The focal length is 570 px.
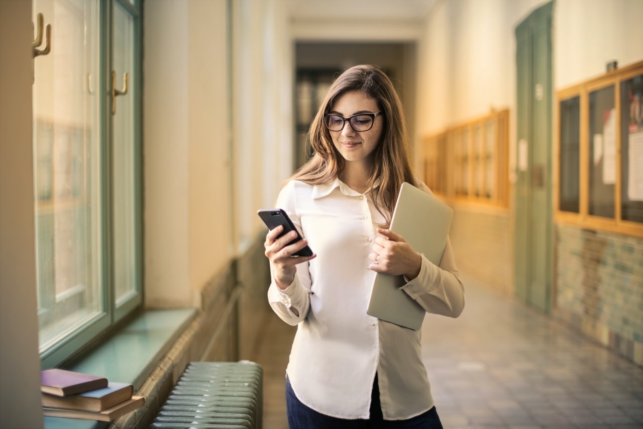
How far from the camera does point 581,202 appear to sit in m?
5.82

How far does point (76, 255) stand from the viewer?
2061mm

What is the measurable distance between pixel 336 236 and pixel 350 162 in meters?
0.27

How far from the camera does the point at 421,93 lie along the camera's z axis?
15164 millimetres

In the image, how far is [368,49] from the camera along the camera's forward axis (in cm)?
1855

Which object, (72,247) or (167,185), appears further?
(167,185)

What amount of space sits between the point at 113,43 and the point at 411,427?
1.84m

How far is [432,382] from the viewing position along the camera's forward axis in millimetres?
4422

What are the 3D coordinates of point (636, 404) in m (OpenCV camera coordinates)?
(2.17, 1.31, 3.93)

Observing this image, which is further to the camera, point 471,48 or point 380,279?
point 471,48

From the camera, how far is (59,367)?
1.78 metres

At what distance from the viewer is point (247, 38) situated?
5820mm

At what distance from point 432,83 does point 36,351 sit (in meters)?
13.3

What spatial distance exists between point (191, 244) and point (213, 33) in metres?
1.39

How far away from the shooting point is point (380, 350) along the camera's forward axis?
167cm

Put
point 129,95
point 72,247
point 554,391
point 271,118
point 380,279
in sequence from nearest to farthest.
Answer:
1. point 380,279
2. point 72,247
3. point 129,95
4. point 554,391
5. point 271,118

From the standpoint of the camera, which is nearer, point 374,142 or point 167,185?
point 374,142

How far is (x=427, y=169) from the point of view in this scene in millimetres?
14109

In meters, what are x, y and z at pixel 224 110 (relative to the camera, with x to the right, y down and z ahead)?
(-0.69, -0.74, 4.05)

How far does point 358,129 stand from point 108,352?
1219 millimetres

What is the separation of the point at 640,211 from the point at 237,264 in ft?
10.9

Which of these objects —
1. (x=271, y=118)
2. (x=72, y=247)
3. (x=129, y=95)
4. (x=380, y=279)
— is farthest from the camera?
(x=271, y=118)

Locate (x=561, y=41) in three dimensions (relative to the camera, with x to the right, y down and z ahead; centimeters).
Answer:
(270, -194, 641)
